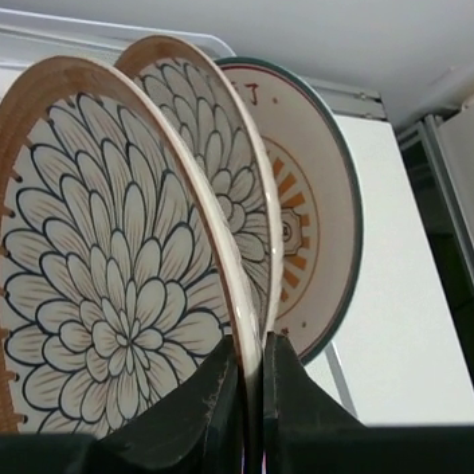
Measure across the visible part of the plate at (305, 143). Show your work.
Actual span ≈ 15.3 cm
Edges: (275, 65), (333, 333)
Span in the image = √((333 − 275)² + (333 − 65)²) = 274 px
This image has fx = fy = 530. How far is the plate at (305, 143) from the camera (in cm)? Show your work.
Distance = focal length × actual span / span in the image = 530 × 15.3 / 274 = 29.6 cm
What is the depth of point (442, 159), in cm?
85.7
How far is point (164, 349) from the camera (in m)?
0.186
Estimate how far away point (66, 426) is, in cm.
21.9
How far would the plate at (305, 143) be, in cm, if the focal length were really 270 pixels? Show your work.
Distance = focal length × actual span / span in the image = 270 × 15.3 / 274 = 15.1 cm
